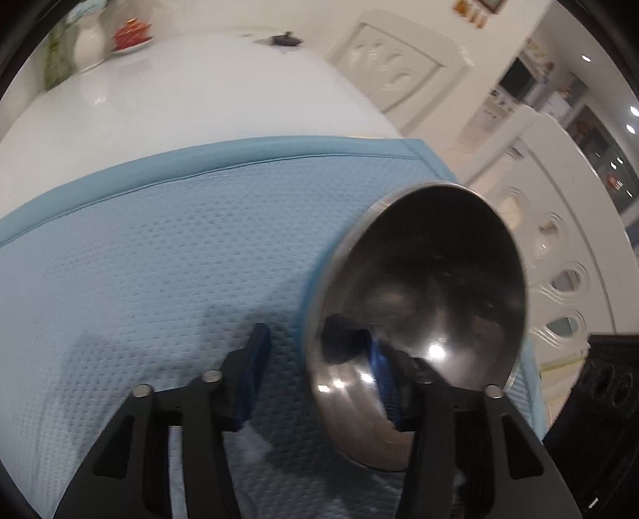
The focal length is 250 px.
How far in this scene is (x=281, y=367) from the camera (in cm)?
11.3

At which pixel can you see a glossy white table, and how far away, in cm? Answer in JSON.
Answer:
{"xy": [198, 90], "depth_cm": 22.7}

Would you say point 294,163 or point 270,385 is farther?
point 294,163

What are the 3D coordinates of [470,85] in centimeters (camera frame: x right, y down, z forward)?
(24.4, -28.2, 26.5)

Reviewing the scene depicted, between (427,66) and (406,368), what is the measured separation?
18.65 inches

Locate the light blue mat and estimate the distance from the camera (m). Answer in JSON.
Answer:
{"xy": [158, 259], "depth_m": 0.115}

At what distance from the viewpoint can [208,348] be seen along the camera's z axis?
106 millimetres

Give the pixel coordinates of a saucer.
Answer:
(135, 47)

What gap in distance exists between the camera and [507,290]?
0.109m

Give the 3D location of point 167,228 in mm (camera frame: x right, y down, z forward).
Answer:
(-89, -18, 124)

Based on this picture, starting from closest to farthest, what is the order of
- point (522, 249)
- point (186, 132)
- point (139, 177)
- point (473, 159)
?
point (139, 177) → point (186, 132) → point (522, 249) → point (473, 159)

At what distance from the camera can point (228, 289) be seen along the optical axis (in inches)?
4.78

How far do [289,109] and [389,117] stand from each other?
238 mm

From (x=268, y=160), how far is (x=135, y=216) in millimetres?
101

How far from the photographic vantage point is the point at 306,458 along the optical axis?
93 mm

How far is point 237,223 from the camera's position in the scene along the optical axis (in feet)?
0.456

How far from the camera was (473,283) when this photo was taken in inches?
4.81

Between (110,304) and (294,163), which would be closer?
(110,304)

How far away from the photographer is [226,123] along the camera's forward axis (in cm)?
20.3

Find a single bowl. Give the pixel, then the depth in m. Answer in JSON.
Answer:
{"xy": [432, 288], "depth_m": 0.132}

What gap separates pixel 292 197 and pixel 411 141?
0.165 m
